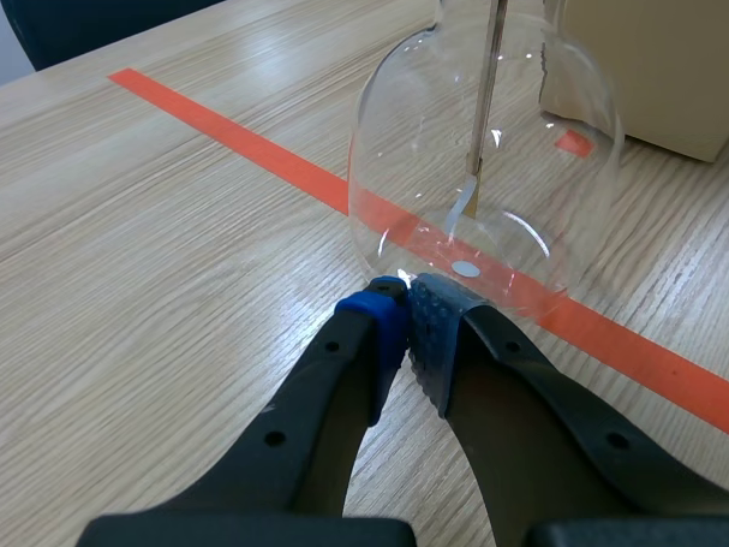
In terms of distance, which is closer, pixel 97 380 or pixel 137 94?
pixel 97 380

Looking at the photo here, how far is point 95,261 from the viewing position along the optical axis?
22.6 centimetres

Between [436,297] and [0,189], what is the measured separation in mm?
278

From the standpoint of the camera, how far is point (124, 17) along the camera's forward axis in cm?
45.4

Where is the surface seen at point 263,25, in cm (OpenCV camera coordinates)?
(-8.9, -21.9, 41.6)

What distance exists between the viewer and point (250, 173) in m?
0.265

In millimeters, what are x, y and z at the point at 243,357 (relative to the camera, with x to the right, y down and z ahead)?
(-47, 32, 182)

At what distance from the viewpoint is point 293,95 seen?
0.323m

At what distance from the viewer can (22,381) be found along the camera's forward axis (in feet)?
0.598

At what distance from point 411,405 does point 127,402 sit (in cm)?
10.4

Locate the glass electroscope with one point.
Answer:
(480, 160)

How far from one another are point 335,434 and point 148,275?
15.9 cm

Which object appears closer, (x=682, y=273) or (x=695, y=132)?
(x=682, y=273)

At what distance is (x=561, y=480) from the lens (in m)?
0.082

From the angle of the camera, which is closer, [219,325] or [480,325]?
[480,325]

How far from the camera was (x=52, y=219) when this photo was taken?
251 millimetres

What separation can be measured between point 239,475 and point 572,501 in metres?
0.056

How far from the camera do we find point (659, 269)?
7.70 inches
